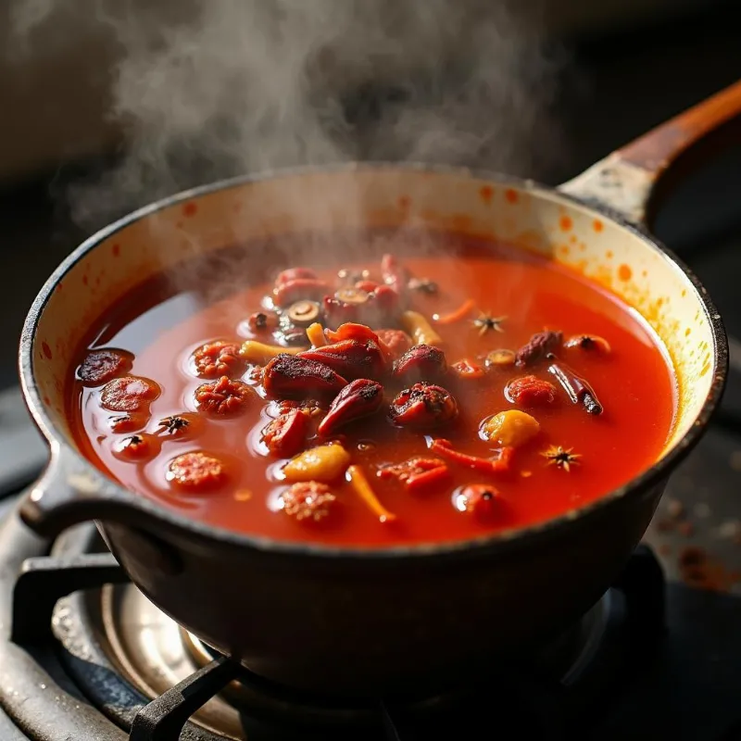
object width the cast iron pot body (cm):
20
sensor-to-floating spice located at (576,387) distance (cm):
49
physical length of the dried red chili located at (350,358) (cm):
3
